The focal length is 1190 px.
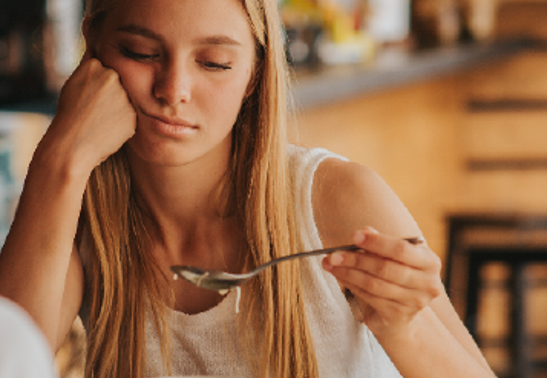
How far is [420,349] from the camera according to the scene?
4.83ft

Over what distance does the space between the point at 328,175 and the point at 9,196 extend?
1077mm

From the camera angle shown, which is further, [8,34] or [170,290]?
[8,34]

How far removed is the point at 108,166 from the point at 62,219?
27 centimetres

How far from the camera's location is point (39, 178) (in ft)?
5.27

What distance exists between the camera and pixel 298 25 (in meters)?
4.66

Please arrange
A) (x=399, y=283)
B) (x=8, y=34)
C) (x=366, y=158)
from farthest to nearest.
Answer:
(x=366, y=158), (x=8, y=34), (x=399, y=283)

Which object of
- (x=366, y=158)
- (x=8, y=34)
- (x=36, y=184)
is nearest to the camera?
(x=36, y=184)

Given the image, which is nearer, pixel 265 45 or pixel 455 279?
pixel 265 45

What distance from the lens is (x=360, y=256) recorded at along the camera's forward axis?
4.46 feet

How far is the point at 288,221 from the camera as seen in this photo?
1.73 metres

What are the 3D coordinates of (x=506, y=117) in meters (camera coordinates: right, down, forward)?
(1.20, -0.37, 6.19)

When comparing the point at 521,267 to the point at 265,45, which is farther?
the point at 521,267

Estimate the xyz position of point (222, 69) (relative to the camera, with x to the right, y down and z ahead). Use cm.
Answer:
(-7, -16, 162)

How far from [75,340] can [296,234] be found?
48.7 inches

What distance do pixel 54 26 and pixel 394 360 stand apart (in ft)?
7.20

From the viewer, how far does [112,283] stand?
5.64 ft

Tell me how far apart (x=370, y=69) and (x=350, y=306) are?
2.17 meters

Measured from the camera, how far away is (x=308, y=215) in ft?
5.70

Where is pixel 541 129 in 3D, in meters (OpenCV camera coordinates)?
(1.38, -0.30, 6.18)

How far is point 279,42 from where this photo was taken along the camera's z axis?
1.76 meters

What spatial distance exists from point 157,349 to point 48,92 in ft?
5.35

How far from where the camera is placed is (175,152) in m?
1.64
